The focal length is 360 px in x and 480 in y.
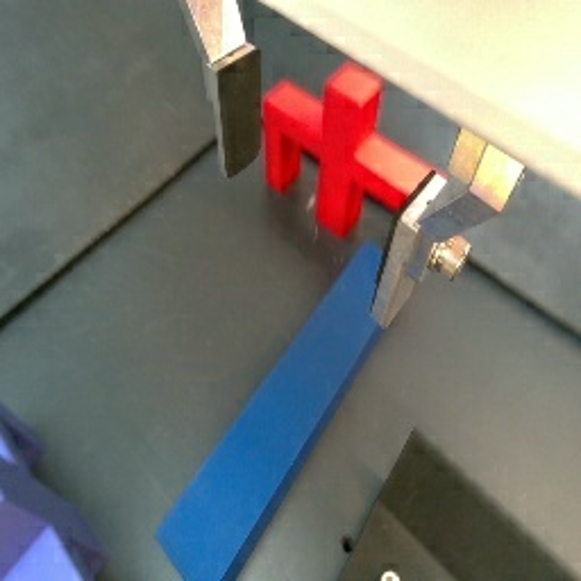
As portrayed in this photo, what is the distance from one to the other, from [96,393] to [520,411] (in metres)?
0.297

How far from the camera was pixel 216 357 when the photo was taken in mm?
264

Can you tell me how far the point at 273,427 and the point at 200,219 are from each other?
7.17 inches

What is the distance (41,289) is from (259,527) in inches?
9.21

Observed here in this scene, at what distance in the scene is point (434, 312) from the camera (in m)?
0.283

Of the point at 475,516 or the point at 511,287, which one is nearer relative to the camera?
the point at 475,516

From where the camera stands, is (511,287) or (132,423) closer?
(132,423)

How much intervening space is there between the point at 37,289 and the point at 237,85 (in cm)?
25.1

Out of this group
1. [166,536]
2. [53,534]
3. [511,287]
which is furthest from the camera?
[511,287]

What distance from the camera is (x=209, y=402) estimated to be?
247mm

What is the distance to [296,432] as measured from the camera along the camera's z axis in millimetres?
201

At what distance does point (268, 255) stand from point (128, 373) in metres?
0.132

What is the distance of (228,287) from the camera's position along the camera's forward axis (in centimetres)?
29.4

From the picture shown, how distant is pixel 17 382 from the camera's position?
0.833 feet

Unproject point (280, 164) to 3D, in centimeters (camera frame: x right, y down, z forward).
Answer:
(-0.3, -8.9, 32.8)

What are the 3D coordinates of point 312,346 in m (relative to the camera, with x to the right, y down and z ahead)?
(0.018, 0.025, 0.226)

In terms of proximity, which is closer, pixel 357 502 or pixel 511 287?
pixel 357 502

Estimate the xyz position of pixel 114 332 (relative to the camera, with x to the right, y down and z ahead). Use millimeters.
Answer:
(-131, 23, 274)

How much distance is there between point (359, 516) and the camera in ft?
0.702

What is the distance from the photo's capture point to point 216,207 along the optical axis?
337 mm

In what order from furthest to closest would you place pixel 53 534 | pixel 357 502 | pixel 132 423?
pixel 132 423
pixel 357 502
pixel 53 534

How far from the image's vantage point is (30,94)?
280 millimetres

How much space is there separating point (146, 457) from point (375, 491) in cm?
14.7
